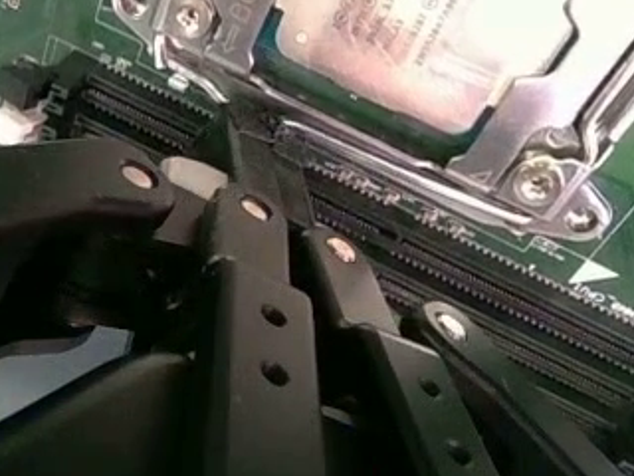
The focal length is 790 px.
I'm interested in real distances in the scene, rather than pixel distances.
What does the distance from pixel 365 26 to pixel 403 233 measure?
0.147 ft

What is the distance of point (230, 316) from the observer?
3.47 inches

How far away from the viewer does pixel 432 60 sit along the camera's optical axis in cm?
13.6

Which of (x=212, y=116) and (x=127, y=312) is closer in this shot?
(x=127, y=312)

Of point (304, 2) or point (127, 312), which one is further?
point (304, 2)

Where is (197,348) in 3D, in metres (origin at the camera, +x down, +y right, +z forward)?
(0.012, -0.014, 0.088)

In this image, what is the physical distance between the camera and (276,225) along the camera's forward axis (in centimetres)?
12.0

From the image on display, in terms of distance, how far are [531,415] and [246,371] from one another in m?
0.047

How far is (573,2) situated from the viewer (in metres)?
0.128

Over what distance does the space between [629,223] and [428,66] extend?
0.050 m

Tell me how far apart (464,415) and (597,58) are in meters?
0.066

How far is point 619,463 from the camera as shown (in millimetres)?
168

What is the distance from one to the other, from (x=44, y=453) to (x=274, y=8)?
92 mm

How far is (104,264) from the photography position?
104 millimetres

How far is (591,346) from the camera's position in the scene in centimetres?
16.8

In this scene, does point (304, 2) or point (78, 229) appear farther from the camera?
point (304, 2)

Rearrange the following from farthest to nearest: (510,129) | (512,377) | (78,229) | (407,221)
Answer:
(407,221), (510,129), (512,377), (78,229)

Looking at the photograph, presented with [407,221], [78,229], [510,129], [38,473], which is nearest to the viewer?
[38,473]

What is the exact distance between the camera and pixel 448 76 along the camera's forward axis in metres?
0.137

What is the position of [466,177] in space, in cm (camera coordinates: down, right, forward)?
(-1.1, 2.6, 14.7)

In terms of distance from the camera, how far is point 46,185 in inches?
3.69

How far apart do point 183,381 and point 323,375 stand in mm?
28

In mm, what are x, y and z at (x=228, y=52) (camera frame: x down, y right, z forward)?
(-34, -16, 142)
